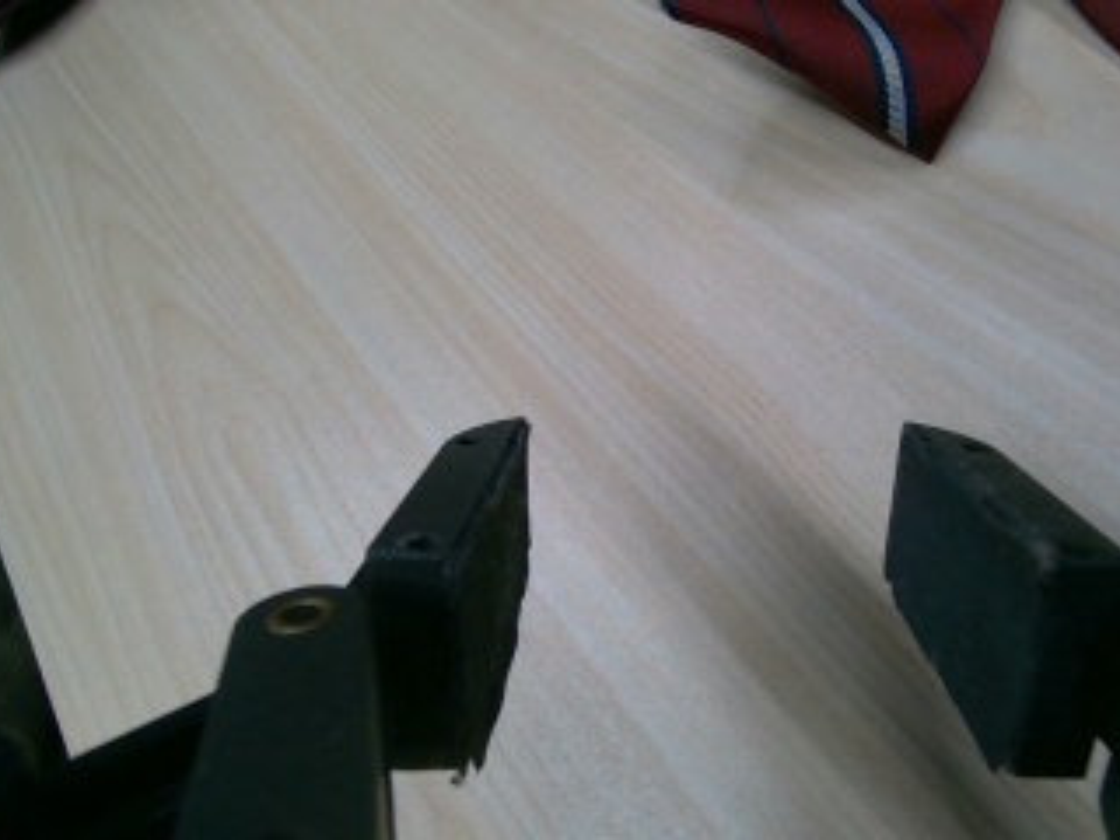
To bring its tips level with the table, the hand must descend 3.1 cm.
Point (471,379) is 0.0 cm above the table.
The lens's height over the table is 13.7 cm.
